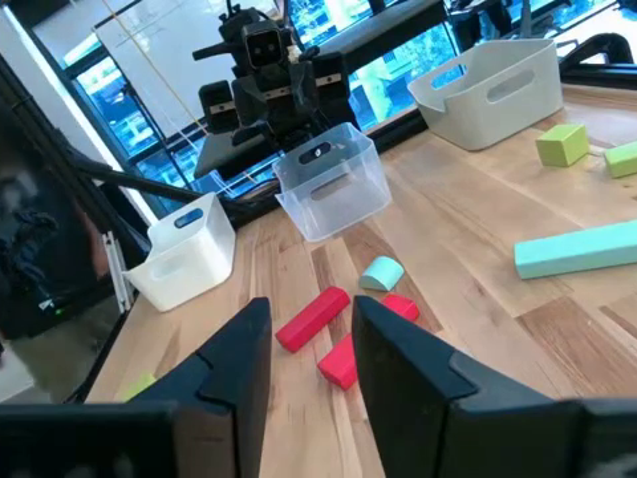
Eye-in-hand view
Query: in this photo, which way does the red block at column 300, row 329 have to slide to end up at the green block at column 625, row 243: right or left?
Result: right
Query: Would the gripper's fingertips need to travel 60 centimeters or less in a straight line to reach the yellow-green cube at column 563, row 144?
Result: Yep.
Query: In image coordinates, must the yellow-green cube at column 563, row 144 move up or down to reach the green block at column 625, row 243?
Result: down
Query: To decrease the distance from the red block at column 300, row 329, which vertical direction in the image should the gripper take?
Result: down
